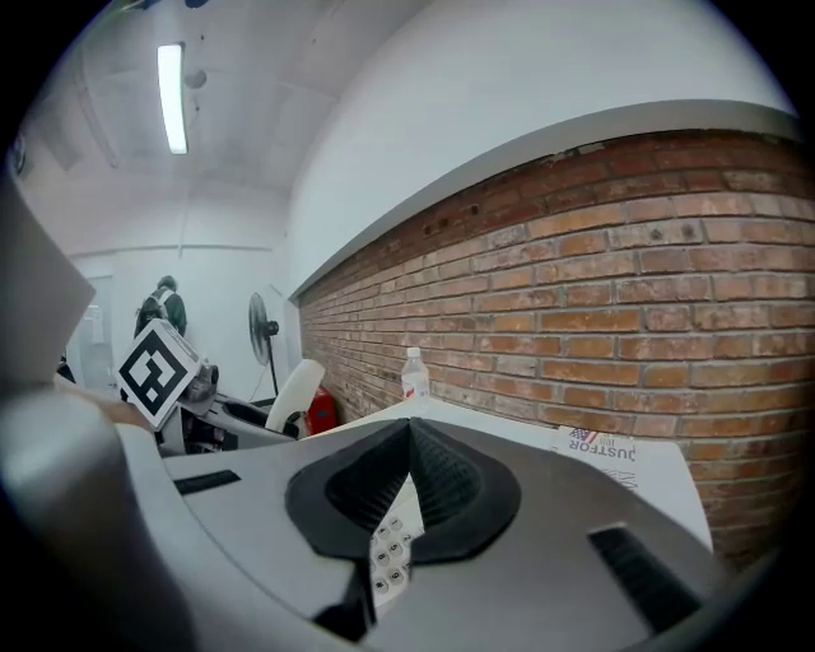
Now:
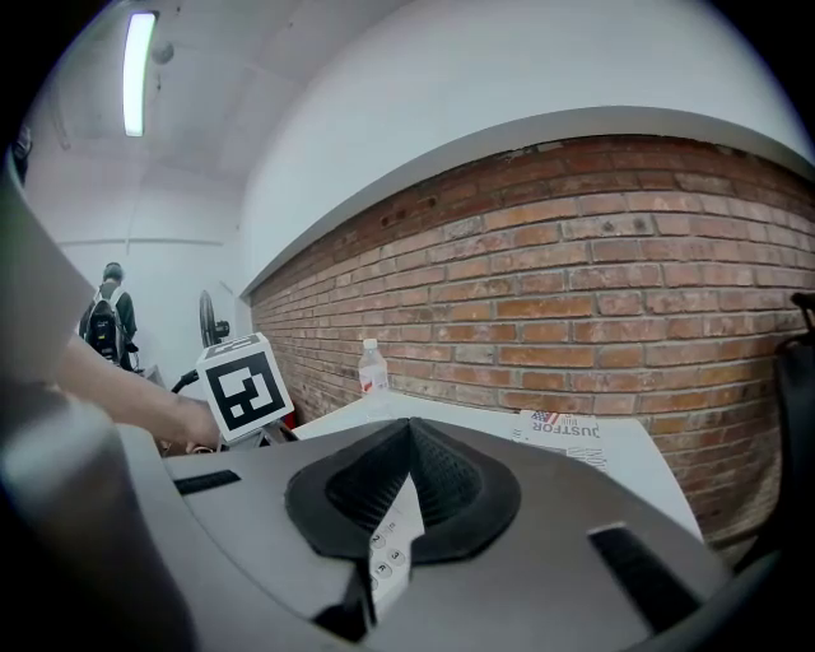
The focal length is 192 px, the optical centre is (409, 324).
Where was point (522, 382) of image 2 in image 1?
[564, 397]
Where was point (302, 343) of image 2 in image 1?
[347, 344]
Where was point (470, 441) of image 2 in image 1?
on the gripper
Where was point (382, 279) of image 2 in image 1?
[425, 287]
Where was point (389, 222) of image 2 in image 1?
[431, 230]
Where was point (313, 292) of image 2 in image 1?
[359, 297]
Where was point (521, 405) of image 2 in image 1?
[560, 421]
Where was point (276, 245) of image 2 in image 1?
[324, 252]
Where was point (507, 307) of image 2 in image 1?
[552, 319]
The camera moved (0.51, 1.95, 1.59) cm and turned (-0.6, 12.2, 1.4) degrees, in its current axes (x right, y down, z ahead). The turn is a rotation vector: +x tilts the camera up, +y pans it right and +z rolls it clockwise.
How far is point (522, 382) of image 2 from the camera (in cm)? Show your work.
Match in image 1: (564, 397)
Lens distortion: too large to triangulate
Depth by eye ≈ 44.1 cm
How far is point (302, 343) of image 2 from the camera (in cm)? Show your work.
Match in image 1: (347, 344)
Lens distortion: small
With the camera's turn undone = (347, 344) rotated by (0.6, -12.2, -1.4) degrees = (298, 346)
Disparity in x = 298 - 302 = -4 px, too small to triangulate
Depth by eye ≈ 110.5 cm
